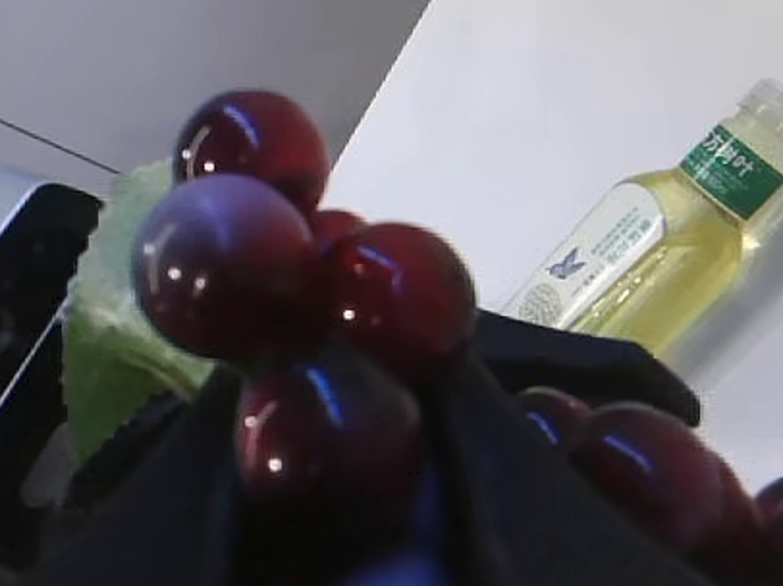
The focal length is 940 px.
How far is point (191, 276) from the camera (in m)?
0.097
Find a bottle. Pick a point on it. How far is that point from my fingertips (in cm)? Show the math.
Where the fingertips would meet: pixel (340, 366), depth ≈ 12.1 cm
Bottle: pixel (674, 238), depth ≈ 46.1 cm
Ahead = object depth - fingertip depth = 46.1 - 12.1 = 34.0 cm
Right of the fingertips ≈ 15.9 cm
Down from the fingertips ≈ 0.9 cm
Straight-line distance = √(ahead² + right² + down²) = √(34.0² + 15.9² + 0.9²) = 37.5 cm
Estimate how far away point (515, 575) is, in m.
0.070
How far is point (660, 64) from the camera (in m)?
0.579
